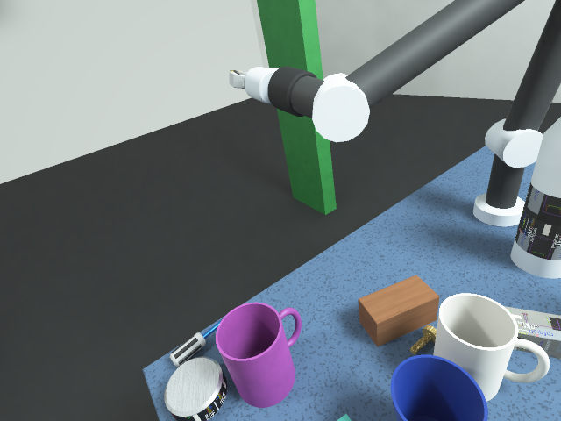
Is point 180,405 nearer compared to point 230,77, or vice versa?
point 180,405

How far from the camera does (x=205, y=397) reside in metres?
0.429

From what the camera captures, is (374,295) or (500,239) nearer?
(374,295)

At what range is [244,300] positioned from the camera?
1.429 m

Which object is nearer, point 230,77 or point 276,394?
point 276,394

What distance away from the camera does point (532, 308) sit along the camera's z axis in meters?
0.490

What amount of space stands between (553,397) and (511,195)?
1.230 ft

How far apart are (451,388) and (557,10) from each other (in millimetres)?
563

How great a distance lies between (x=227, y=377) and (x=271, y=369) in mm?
122

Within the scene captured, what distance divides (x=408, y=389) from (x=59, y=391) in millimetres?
1395

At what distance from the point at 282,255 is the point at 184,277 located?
1.713 feet

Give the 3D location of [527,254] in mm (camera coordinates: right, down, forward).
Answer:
(419, 75, 535)

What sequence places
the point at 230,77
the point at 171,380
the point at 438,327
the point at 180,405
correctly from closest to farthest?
the point at 438,327, the point at 180,405, the point at 171,380, the point at 230,77

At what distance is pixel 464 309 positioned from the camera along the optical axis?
41.5 centimetres

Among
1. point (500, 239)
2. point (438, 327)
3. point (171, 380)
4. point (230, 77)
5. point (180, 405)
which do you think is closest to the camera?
point (438, 327)

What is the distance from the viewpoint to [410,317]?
1.555 ft

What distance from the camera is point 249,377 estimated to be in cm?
39.8

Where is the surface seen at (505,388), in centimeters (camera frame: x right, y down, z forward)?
(28.9, 22.8, 40.5)

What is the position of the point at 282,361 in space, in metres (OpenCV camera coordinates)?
(0.003, 0.199, 0.415)

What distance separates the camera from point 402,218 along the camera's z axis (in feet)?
2.407

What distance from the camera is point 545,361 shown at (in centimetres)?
34.9

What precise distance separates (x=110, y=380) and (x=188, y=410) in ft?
3.376

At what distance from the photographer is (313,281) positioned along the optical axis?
619 millimetres
